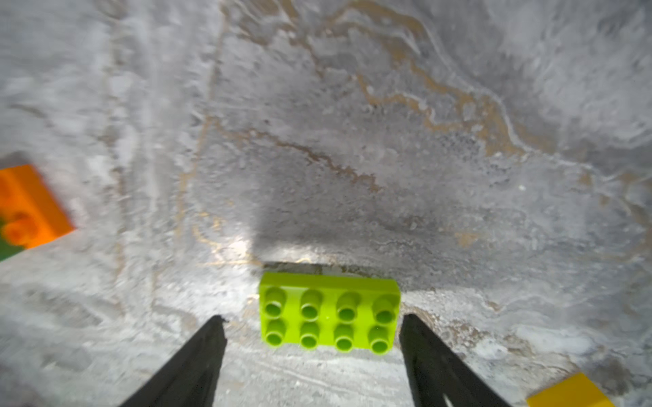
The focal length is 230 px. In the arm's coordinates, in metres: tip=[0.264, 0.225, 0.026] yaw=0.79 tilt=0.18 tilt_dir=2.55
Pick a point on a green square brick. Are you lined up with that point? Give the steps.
Green square brick: at (340, 312)
Spot straight below the gripper: (317, 318)
Gap right in the picture ≈ 0.010 m
Gap up in the picture ≈ 0.003 m
Picture right, in the arm's axes = (cos(yaw), sin(yaw)) = (cos(0.79), sin(0.79)) = (0.704, 0.710)
Picture up, in the arm's axes = (-sin(yaw), cos(yaw)) = (-0.710, 0.704)
Move = gap right · picture right + gap up · picture up = 0.010 · (0.704, 0.710) + 0.003 · (-0.710, 0.704) = (0.005, 0.009) m
Target = tip + move = (0.264, 0.225) + (0.005, 0.009) = (0.269, 0.234) m
Distance to move = √(0.005² + 0.009²) = 0.010 m
Lined up (within 0.02 m)? 0.010 < 0.02, so yes
